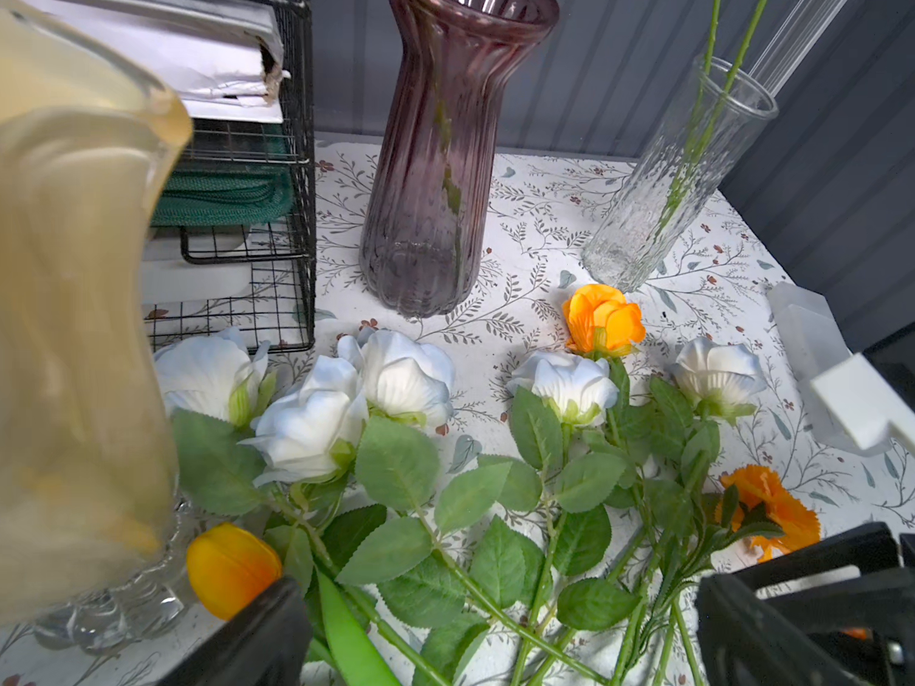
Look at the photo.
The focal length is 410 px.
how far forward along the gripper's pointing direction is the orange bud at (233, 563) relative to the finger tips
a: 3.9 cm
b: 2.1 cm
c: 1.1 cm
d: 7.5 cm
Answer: d
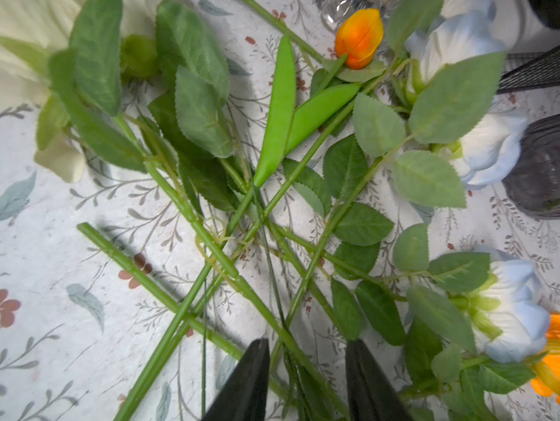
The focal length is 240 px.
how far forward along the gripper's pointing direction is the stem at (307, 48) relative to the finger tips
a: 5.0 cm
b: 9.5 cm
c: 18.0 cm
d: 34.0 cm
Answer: c
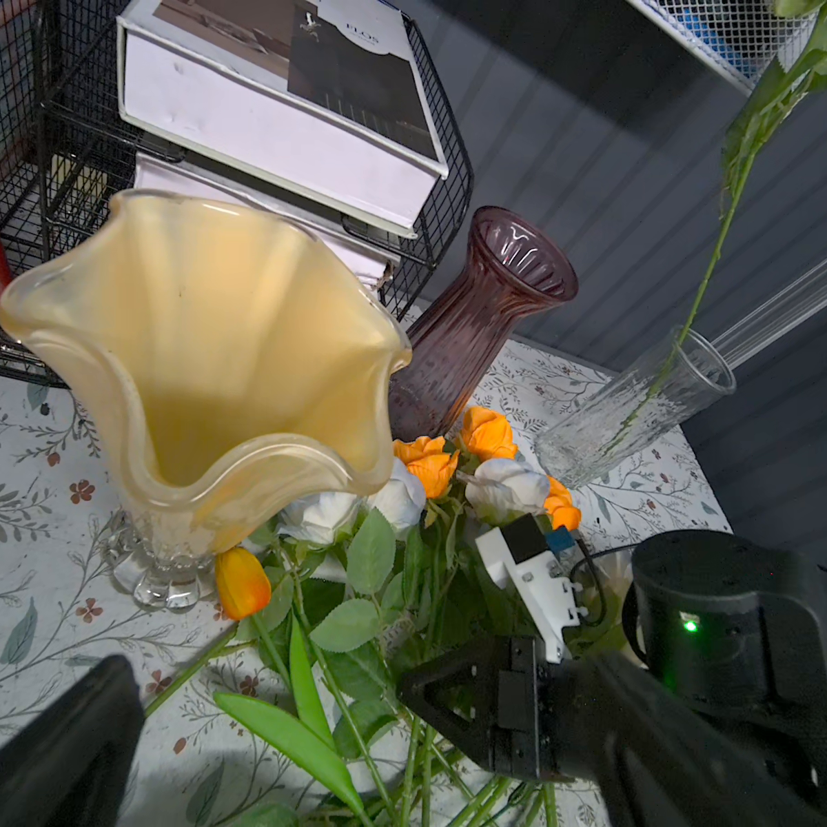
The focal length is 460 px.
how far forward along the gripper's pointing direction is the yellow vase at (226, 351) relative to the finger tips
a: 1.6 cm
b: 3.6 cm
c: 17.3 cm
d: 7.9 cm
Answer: c
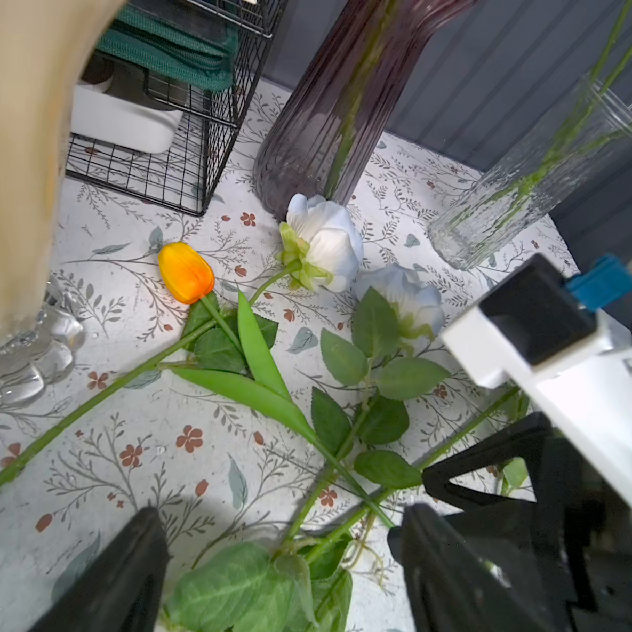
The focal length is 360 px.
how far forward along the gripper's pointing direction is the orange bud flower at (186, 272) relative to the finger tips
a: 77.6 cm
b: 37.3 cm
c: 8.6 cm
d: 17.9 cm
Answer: d
